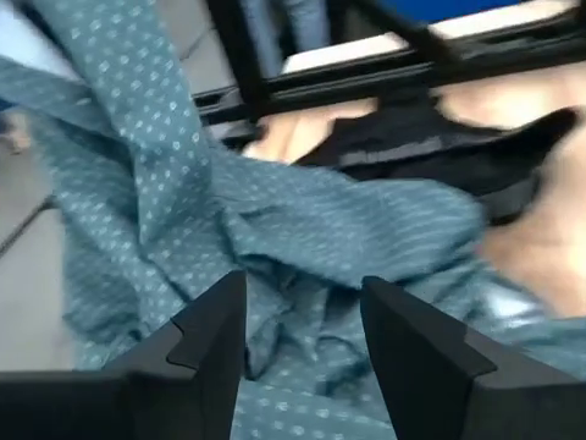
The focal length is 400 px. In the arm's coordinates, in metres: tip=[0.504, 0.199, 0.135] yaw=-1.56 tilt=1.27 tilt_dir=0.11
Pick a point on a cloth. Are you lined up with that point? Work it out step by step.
Cloth: pixel (402, 142)
Going straight down, the gripper lands: below the image
Gap right in the image ≈ 0.072 m
Gap up in the image ≈ 0.226 m
Image right, in the arm's axes = (cos(yaw), sin(yaw)) = (cos(-1.56), sin(-1.56)) = (0.011, -1.000)
Image up, in the arm's axes = (-sin(yaw), cos(yaw)) = (1.000, 0.011)
Move = gap right · image right + gap up · image up = 0.072 · (0.011, -1.000) + 0.226 · (1.000, 0.011) = (0.227, -0.070) m
New position = tip + move = (0.504, 0.199) + (0.227, -0.070) = (0.731, 0.129) m
Length of the move = √(0.227² + (-0.070)²) = 0.238 m
Lined up (within 0.02 m)? 0.238 ≥ 0.02, so no
